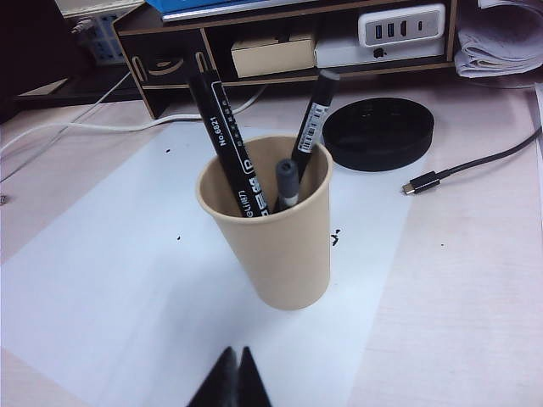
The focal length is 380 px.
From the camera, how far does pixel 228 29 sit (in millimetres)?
428

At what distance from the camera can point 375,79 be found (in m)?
0.463

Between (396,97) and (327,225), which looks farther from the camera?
(396,97)

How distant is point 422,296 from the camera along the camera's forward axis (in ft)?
0.778

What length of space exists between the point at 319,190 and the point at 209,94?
0.081 meters

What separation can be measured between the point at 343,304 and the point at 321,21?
337 millimetres

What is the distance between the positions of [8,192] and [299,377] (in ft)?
1.301

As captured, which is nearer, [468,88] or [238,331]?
[238,331]

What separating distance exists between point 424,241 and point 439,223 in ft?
0.069

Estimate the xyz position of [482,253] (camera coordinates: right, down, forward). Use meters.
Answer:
(0.134, 0.034, 0.251)

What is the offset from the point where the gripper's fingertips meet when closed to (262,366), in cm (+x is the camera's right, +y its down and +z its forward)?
(0.1, 5.8, 12.8)

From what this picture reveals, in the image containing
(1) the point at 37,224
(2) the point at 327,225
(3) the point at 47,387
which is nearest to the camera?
(2) the point at 327,225

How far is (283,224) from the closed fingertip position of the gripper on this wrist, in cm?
9.5

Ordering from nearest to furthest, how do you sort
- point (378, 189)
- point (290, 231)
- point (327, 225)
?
point (290, 231), point (327, 225), point (378, 189)

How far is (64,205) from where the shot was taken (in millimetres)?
391

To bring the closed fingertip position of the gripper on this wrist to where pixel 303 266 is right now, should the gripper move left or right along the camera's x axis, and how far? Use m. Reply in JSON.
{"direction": "right", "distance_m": 0.024}

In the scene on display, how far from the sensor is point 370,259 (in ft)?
0.871

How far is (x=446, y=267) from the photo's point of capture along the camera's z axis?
249mm

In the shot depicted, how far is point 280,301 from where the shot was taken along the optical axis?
0.242 m

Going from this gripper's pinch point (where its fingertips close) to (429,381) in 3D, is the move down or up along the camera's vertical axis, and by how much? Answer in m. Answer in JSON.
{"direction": "down", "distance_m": 0.055}

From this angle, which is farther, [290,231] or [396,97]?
[396,97]

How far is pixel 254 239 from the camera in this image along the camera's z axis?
0.641 ft

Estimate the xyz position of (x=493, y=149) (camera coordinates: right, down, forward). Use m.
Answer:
(0.183, -0.044, 0.327)

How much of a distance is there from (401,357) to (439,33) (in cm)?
29.3

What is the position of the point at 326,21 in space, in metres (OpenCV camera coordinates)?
(0.058, -0.211, 0.453)

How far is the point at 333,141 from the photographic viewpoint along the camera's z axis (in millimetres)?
370

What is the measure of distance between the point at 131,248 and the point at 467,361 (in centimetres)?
25.4
